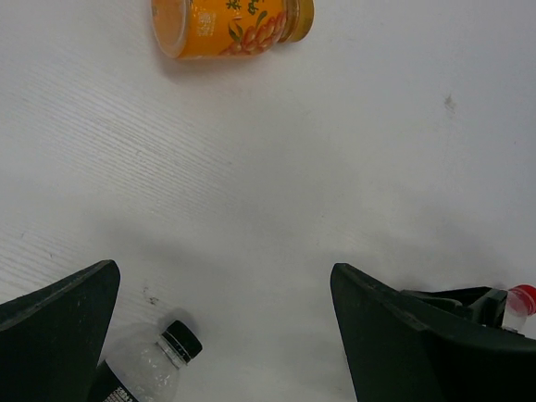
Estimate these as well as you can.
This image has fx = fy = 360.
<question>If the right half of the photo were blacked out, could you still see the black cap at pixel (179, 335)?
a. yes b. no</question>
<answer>a.</answer>
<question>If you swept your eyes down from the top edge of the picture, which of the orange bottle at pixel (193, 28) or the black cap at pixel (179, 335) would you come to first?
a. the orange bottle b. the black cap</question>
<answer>a.</answer>
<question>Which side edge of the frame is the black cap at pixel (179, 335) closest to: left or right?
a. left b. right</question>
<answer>a.</answer>
